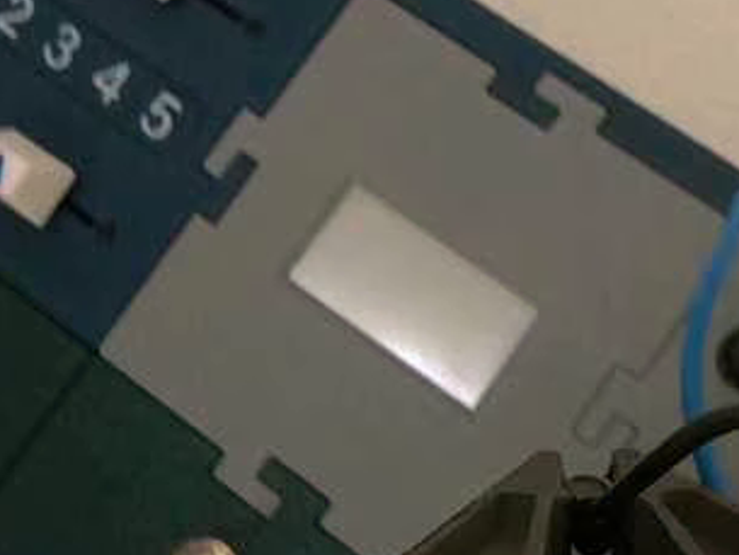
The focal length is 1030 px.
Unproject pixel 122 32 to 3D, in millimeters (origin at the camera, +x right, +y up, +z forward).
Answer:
(-54, 55, 245)

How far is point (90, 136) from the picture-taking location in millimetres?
243

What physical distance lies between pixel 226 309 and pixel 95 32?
2.83 inches

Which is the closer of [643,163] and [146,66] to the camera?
[643,163]

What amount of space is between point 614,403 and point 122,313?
10.8cm

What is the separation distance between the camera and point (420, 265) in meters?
0.218

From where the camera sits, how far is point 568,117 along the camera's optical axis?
21.5cm

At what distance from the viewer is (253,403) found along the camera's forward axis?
223 mm

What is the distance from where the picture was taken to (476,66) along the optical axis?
223 millimetres

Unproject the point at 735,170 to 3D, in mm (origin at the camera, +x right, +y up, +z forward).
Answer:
(75, 22, 204)

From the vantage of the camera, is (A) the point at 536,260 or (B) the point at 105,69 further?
(B) the point at 105,69

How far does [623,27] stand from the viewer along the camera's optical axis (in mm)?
306

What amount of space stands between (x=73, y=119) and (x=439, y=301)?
0.094 m

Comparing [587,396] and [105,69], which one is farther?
[105,69]

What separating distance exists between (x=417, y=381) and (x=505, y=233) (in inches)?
1.41

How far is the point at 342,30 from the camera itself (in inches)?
9.12

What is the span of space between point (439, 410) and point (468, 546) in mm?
110

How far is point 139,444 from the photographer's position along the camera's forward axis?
22.8 cm

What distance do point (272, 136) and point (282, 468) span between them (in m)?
0.072

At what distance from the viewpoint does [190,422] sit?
0.226 m

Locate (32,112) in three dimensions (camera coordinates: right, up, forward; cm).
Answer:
(-7.4, 3.7, 24.8)
